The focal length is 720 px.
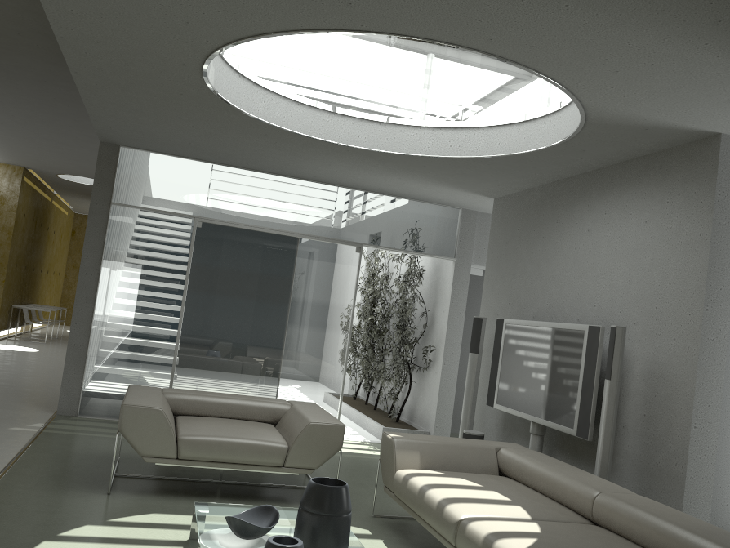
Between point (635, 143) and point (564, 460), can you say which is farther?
point (564, 460)

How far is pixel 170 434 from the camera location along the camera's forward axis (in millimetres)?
4644

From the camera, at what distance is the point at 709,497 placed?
168 inches

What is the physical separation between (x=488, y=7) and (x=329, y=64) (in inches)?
76.6

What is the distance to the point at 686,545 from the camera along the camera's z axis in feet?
10.0

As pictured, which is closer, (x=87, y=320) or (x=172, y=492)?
(x=172, y=492)

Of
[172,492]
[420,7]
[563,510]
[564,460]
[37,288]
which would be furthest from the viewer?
[37,288]

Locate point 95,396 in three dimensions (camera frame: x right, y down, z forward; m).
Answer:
(-2.65, 1.20, 7.12)

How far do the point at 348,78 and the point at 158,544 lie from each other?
10.7ft

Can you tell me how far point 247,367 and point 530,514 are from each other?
14.1ft

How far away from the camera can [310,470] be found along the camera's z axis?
4.88m

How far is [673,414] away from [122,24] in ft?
12.8

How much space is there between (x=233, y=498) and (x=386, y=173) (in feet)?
11.0

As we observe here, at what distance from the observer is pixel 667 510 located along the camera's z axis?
11.3 feet

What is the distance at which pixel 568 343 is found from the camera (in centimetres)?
525

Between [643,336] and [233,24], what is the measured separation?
3227mm

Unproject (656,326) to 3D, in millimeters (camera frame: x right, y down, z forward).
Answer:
(1892, 339, 4680)

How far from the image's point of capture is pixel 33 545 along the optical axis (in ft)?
11.6

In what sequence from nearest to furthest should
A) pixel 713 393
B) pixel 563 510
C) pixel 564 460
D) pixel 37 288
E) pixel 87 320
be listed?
pixel 563 510
pixel 713 393
pixel 564 460
pixel 87 320
pixel 37 288

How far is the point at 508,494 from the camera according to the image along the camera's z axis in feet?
13.4

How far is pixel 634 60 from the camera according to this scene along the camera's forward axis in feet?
11.4

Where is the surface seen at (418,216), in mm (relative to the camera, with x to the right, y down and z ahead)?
(596, -636, 8062)

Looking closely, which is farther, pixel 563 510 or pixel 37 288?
pixel 37 288
